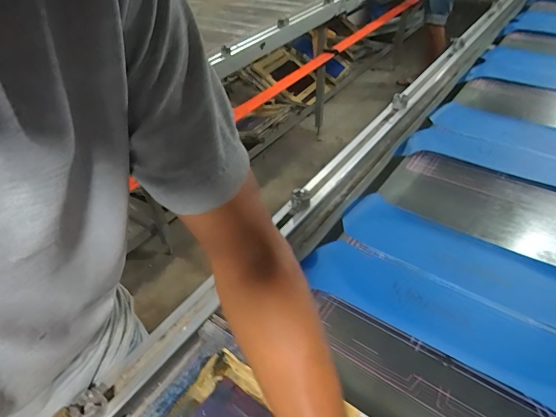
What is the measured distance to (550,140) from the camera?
91.0 cm

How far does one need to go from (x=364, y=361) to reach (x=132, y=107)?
47.1 cm

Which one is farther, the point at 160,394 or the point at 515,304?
the point at 515,304

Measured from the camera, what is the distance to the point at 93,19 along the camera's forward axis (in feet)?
0.595

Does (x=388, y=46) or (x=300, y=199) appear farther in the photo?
(x=388, y=46)

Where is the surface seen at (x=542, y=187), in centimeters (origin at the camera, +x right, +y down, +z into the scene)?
(55.5, -4.1, 80.1)

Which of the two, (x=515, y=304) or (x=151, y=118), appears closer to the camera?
(x=151, y=118)

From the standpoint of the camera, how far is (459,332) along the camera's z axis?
1.795 feet

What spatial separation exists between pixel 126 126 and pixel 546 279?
26.97 inches

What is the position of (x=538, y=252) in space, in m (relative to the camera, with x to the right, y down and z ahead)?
(0.458, 0.080, 0.662)

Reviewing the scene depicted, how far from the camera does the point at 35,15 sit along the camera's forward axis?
0.549 ft

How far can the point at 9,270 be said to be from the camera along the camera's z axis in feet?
0.689

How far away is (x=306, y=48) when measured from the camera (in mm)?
2500

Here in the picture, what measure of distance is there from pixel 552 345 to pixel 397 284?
0.741ft

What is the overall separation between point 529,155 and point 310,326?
0.844 metres

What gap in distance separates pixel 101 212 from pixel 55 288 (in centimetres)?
7.4

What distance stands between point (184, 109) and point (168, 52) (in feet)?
0.113

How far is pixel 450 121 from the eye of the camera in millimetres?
997

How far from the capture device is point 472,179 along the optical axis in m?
0.841

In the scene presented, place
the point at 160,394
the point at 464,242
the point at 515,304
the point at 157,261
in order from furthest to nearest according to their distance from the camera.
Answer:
the point at 157,261 > the point at 464,242 > the point at 515,304 > the point at 160,394

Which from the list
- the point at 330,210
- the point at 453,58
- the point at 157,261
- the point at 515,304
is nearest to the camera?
the point at 515,304

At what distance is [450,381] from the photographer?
49.6cm

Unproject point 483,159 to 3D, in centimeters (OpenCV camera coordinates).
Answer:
(49.0, -11.4, 90.7)
